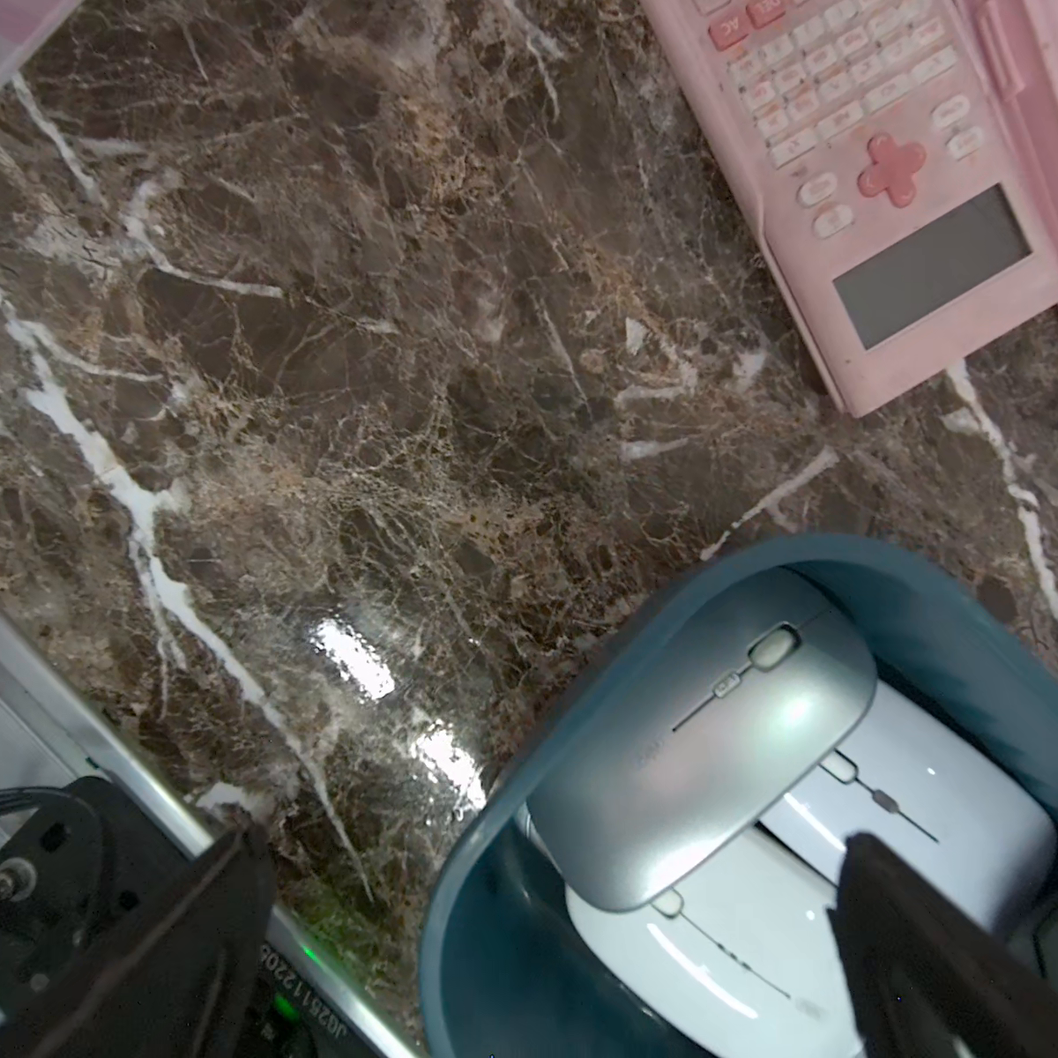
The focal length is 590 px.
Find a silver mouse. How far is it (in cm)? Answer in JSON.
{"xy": [756, 689], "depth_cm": 16.8}
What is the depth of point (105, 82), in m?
0.192
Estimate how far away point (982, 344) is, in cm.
18.3
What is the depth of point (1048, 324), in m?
0.199
